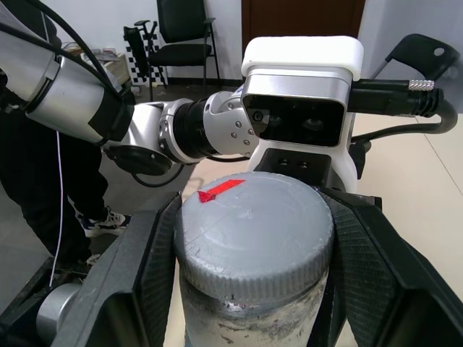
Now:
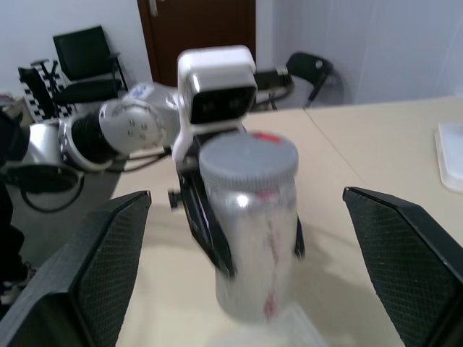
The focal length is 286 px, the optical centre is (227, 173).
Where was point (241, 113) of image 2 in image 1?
moved
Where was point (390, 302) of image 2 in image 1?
on the gripper
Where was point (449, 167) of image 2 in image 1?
out of view
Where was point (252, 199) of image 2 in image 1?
moved
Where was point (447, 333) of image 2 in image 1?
on the gripper
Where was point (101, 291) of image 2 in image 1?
on the gripper
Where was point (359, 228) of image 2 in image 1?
on the gripper
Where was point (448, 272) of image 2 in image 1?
on the gripper
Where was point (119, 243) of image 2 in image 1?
on the gripper
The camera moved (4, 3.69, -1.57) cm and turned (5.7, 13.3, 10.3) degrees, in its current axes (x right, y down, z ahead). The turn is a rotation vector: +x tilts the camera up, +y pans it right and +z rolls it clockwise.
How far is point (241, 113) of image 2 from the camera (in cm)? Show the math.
In image 1: it moved, so can't triangulate
Estimated depth: about 19.6 cm
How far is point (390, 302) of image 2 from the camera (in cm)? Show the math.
In image 1: it moves with the camera, so can't triangulate
Estimated depth: about 7.6 cm
